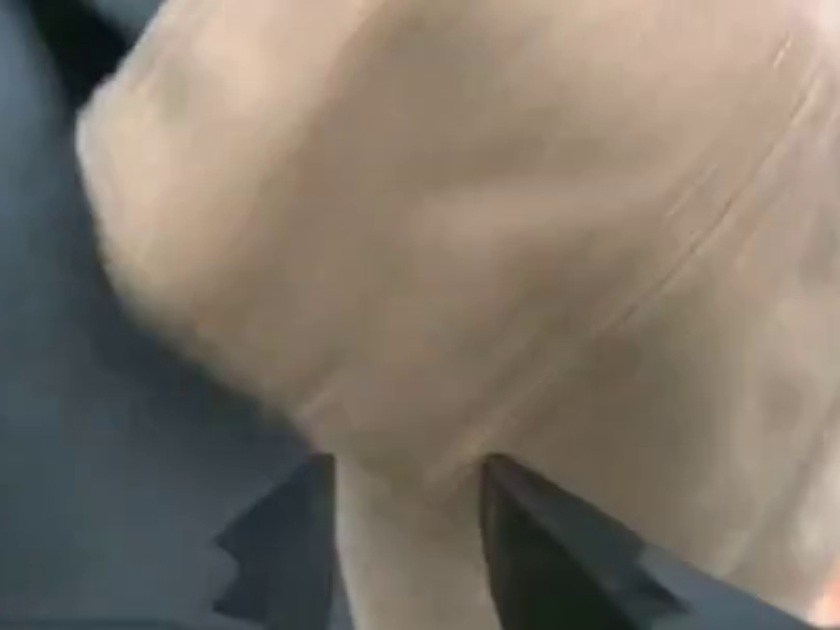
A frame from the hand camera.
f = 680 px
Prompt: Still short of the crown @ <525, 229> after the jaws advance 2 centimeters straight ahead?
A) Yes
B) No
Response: B

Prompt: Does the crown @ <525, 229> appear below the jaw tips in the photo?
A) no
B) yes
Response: A

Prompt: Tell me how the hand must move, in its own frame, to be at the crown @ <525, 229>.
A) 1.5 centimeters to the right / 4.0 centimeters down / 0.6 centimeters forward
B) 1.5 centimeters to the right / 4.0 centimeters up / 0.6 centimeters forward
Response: B

